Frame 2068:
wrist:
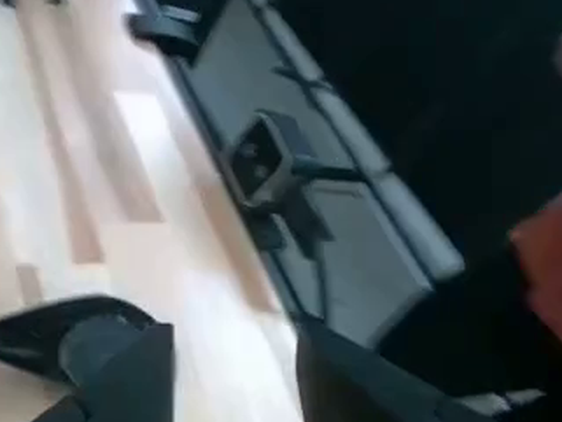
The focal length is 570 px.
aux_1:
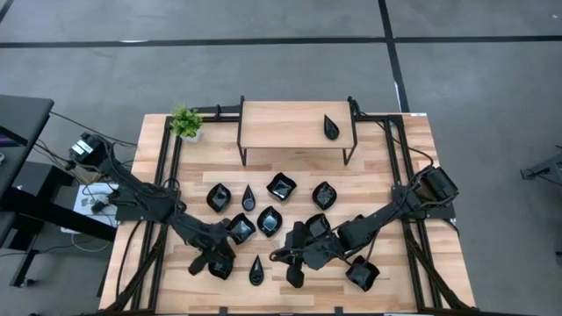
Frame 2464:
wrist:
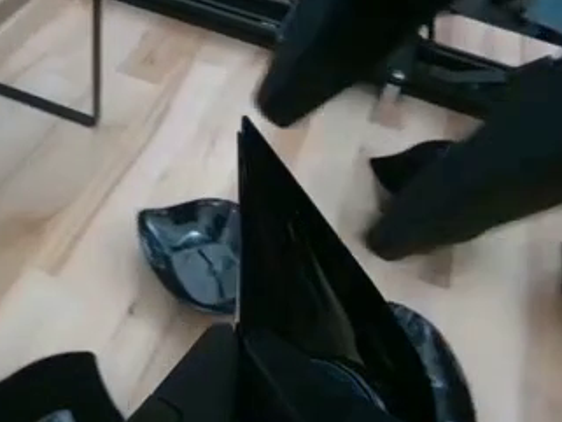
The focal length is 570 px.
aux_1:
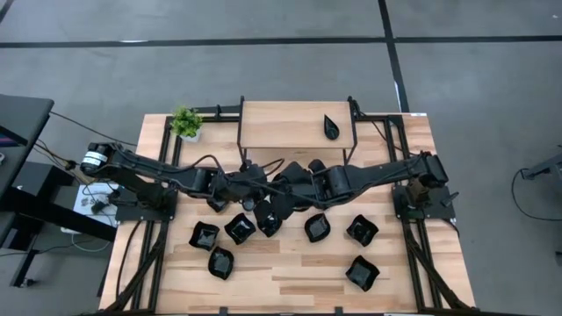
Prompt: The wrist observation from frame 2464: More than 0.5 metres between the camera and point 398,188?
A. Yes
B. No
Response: B

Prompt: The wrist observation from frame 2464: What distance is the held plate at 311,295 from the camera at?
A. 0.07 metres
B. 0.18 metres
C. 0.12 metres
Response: C

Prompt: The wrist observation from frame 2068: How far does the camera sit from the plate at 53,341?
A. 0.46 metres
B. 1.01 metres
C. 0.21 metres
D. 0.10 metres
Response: C

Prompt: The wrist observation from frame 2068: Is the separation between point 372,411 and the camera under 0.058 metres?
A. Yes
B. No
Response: B

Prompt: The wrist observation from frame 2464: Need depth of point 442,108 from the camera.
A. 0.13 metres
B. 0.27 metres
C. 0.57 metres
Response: C

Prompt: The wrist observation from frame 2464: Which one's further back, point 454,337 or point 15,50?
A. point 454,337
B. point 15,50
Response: B

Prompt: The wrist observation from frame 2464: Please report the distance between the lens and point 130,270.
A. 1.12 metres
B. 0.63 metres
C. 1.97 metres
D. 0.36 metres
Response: D

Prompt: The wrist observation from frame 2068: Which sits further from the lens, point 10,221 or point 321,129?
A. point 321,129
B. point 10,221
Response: A

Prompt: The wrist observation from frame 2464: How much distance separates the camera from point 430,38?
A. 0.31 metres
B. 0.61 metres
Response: B

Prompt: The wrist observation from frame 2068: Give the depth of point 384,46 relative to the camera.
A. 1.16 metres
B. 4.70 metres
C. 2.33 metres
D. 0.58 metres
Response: C

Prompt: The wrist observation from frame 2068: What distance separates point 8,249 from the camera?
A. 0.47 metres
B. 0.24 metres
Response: B

